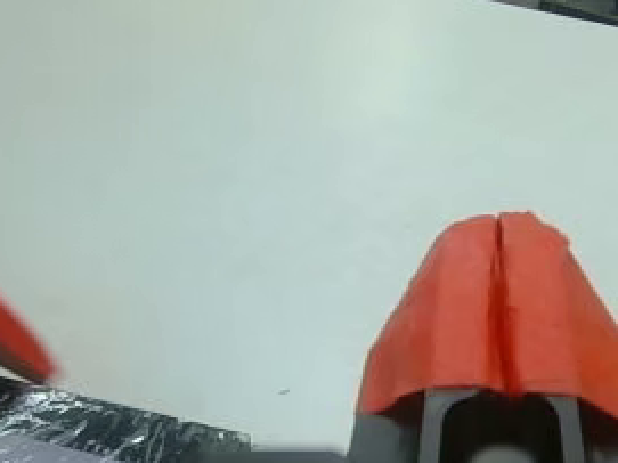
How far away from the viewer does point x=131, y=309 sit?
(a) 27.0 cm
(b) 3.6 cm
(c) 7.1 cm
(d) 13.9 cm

(a)

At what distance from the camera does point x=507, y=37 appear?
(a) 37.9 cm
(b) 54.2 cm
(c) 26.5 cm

(b)

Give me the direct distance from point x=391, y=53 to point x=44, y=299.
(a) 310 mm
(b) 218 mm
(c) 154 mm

(a)

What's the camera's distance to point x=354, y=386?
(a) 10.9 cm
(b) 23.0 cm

(b)

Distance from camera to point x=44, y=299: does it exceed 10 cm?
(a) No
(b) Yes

(b)

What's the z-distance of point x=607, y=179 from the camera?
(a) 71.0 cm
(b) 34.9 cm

(b)

